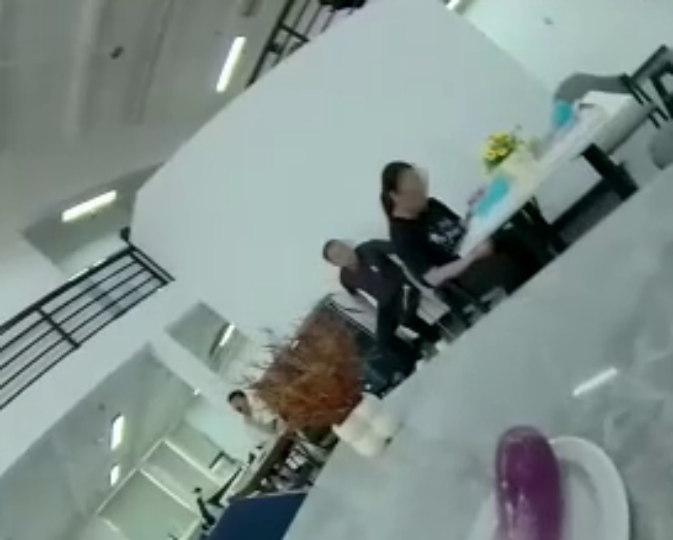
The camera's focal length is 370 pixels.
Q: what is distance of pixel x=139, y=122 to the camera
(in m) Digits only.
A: 7.36
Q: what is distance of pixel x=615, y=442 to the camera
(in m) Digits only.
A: 0.22
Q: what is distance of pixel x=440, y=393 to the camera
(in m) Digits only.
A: 0.57
